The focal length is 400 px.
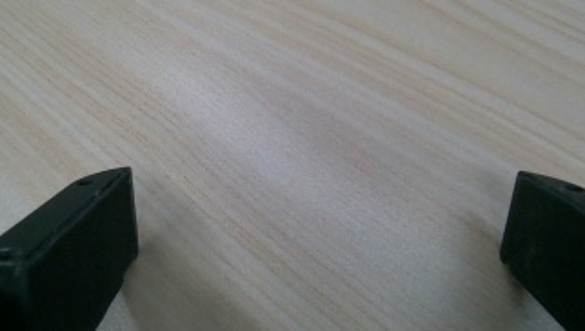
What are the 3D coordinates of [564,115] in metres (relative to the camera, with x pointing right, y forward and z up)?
(0.081, 0.119, 0.015)

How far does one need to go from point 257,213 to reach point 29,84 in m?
0.08

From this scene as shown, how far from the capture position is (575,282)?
70 mm

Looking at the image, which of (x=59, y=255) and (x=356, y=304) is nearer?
(x=59, y=255)

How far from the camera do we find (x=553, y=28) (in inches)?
5.30

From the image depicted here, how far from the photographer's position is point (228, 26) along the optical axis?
0.430 feet

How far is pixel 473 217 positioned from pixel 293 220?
4.7cm

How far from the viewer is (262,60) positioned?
0.410ft

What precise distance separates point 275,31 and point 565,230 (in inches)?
3.86

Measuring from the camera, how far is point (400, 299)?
3.74 inches

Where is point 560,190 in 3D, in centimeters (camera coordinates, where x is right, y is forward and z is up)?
(4.9, 7.3, -0.4)

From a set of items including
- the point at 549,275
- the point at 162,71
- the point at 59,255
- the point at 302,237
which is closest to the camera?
the point at 59,255

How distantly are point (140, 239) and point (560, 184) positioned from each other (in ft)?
0.31

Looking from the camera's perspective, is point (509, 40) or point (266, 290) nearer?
point (266, 290)

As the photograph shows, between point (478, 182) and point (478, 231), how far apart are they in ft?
0.05

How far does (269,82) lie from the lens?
0.398 ft

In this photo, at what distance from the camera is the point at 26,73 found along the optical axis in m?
0.12

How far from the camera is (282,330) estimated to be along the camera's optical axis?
91mm

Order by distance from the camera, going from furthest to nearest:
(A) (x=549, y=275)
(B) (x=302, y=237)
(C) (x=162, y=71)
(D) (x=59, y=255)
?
1. (C) (x=162, y=71)
2. (B) (x=302, y=237)
3. (A) (x=549, y=275)
4. (D) (x=59, y=255)

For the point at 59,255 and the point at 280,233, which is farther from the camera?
the point at 280,233

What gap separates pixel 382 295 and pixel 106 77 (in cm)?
10.2

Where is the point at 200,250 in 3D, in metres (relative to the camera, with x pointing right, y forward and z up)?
(-0.023, 0.098, -0.021)

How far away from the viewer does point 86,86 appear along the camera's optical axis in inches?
4.68
